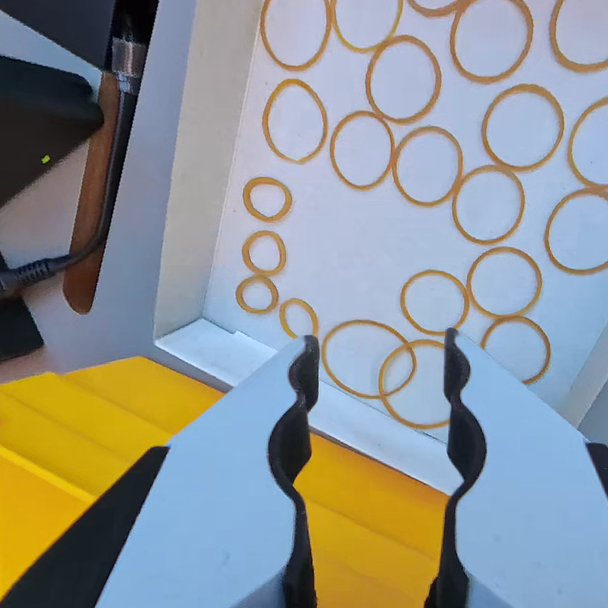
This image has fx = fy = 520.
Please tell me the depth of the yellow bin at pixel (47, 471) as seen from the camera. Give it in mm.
Roughly 177 millimetres.
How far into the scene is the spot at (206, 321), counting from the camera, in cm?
I'd say 26.4 centimetres.
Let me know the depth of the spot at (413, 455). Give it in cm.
Maybe 20.4 centimetres.
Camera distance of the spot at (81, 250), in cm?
28.5 centimetres, roughly.
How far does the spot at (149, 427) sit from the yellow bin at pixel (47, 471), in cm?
About 4.5 centimetres apart.
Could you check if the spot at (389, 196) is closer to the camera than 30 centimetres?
Yes
